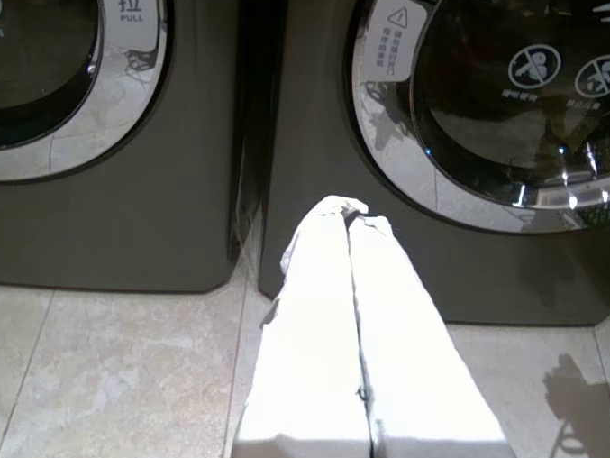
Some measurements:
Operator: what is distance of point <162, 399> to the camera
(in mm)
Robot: 928
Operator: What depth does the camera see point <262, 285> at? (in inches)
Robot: 41.0
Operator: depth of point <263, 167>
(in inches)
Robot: 35.7
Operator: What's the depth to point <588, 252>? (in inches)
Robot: 35.5
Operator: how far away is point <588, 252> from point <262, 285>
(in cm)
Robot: 53.7
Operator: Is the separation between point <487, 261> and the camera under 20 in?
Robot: no
